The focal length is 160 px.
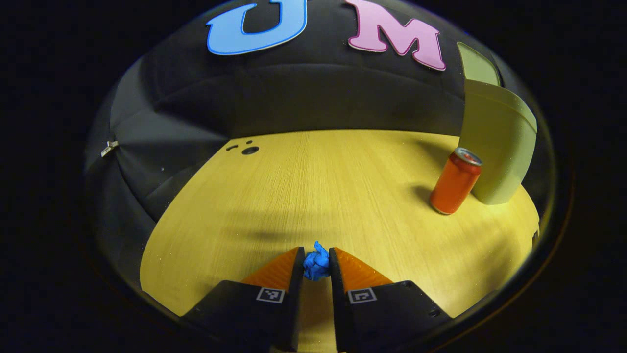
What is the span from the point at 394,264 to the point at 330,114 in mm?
459

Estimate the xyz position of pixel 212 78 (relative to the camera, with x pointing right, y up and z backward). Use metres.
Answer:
(-0.296, 0.339, -0.287)

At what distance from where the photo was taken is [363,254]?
17.4 cm

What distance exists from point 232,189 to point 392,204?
0.304 m

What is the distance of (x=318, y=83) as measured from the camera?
13.96 inches

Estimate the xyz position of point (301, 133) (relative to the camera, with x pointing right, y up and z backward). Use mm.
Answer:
(-42, 179, -501)

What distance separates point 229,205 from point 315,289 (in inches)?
8.40

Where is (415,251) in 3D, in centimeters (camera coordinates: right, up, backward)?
(14.1, -11.2, -16.3)

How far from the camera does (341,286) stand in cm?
7.4

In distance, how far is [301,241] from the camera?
7.72 inches

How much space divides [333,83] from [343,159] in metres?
0.252

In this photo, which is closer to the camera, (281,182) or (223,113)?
(281,182)

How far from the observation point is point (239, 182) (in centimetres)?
30.5

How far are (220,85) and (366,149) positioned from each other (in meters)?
0.477

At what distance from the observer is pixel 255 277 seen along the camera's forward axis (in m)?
0.079

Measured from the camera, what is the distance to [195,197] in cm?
27.0

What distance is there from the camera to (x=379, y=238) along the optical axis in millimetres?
191

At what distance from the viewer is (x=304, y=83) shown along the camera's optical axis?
1.161 ft

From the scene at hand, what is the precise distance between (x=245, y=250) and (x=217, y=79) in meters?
0.492

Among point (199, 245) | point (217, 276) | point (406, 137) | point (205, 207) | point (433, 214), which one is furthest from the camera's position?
point (406, 137)

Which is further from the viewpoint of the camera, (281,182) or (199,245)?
(281,182)

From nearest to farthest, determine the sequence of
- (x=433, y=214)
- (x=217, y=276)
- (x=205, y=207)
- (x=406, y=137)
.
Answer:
(x=217, y=276) → (x=433, y=214) → (x=205, y=207) → (x=406, y=137)

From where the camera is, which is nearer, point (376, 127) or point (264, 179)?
point (264, 179)
